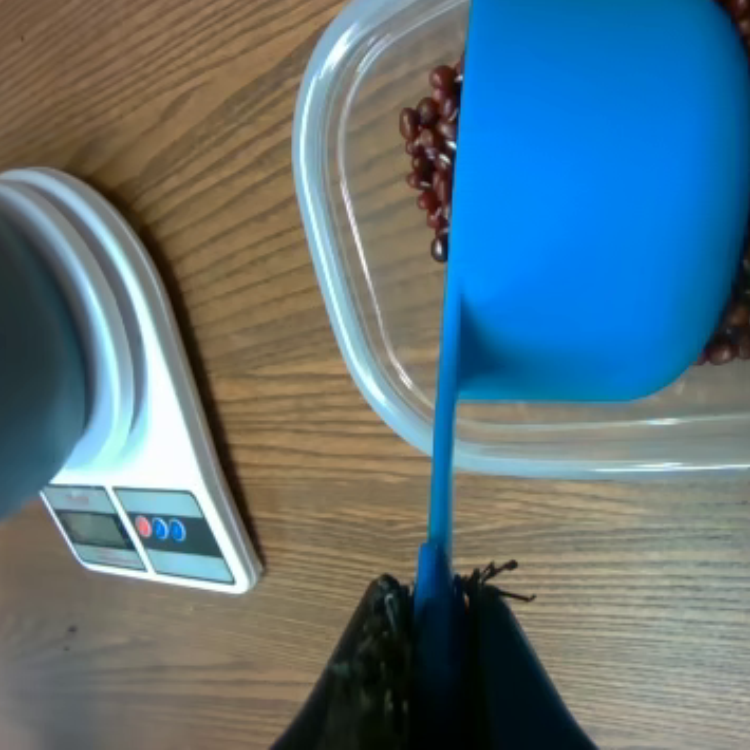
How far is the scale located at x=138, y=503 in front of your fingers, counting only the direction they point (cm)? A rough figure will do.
22 cm
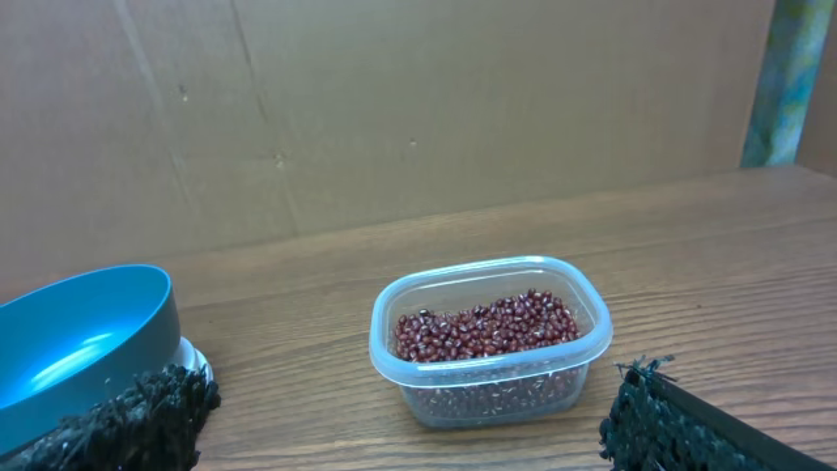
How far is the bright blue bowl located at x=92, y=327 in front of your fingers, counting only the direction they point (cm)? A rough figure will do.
23 cm
